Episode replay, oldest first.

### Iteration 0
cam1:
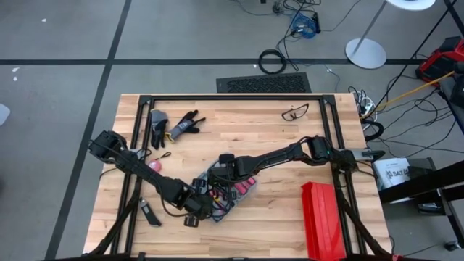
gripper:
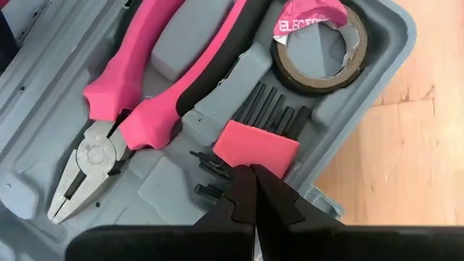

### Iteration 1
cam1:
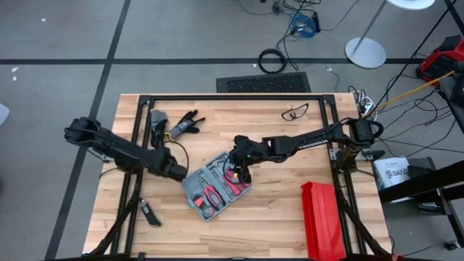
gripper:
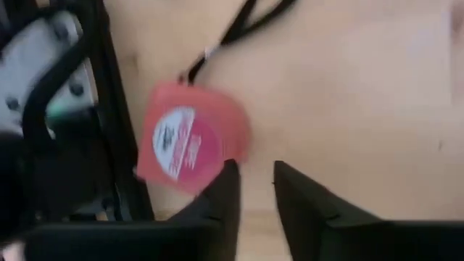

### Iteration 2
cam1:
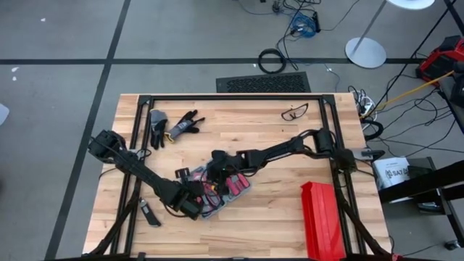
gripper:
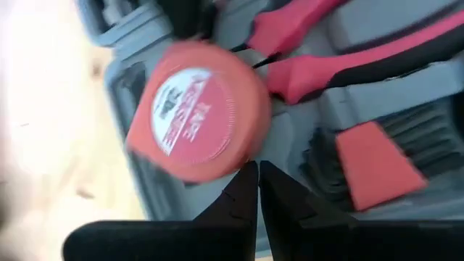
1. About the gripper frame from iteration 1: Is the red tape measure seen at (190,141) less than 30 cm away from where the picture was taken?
Yep
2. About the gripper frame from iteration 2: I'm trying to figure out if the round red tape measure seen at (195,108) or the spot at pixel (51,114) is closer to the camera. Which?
The round red tape measure seen at (195,108)
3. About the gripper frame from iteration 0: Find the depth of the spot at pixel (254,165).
9.5 cm
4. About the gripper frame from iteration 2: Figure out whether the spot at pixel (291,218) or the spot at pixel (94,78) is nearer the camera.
The spot at pixel (291,218)
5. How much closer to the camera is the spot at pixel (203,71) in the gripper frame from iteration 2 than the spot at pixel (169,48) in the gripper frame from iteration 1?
4.3 cm
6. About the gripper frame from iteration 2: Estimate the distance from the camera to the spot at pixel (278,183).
8.1 cm
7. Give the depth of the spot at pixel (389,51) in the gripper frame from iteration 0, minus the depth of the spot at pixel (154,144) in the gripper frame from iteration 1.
-3.7 cm
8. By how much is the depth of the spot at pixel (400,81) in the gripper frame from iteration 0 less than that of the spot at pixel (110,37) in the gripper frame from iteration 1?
6.0 cm
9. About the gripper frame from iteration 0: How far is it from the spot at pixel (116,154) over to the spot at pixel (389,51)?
11.6 cm
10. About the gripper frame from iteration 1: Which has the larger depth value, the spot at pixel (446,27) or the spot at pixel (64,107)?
The spot at pixel (64,107)
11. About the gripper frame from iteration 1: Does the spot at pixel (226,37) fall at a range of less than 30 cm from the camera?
Yep
